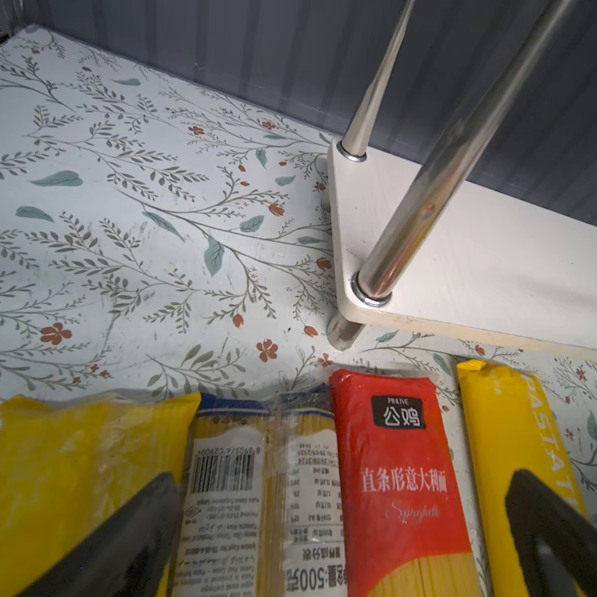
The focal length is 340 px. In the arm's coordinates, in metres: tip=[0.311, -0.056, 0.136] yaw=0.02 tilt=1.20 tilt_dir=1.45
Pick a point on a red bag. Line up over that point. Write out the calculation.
Red bag: pixel (403, 517)
Spot straight below the gripper: (272, 543)
Error right in the picture ≈ 0.071 m
Error up in the picture ≈ 0.013 m
Picture right, in the arm's axes = (cos(yaw), sin(yaw)) = (cos(0.02), sin(0.02)) = (1.000, 0.020)
Picture up, in the arm's axes = (-sin(yaw), cos(yaw)) = (-0.020, 1.000)
Move = error right * picture right + error up * picture up = 0.071 * (1.000, 0.020) + 0.013 * (-0.020, 1.000) = (0.071, 0.014) m
New position = tip + move = (0.311, -0.056) + (0.071, 0.014) = (0.382, -0.042) m
Distance to move = sqrt(0.071^2 + 0.014^2) = 0.072 m
Lined up before the move (within 0.02 m)? 0.072 >= 0.02, so no
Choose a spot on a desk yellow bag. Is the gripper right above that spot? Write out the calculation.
Desk yellow bag: pixel (509, 419)
Spot straight below the gripper: (272, 543)
Error right in the picture ≈ 0.176 m
Error up in the picture ≈ 0.081 m
Picture right, in the arm's axes = (cos(yaw), sin(yaw)) = (cos(0.02), sin(0.02)) = (1.000, 0.020)
Picture up, in the arm's axes = (-sin(yaw), cos(yaw)) = (-0.020, 1.000)
Move = error right * picture right + error up * picture up = 0.176 * (1.000, 0.020) + 0.081 * (-0.020, 1.000) = (0.174, 0.085) m
New position = tip + move = (0.311, -0.056) + (0.174, 0.085) = (0.485, 0.029) m
Distance to move = sqrt(0.174^2 + 0.085^2) = 0.194 m
Lined up (within 0.02 m)? 0.194 >= 0.02, so no
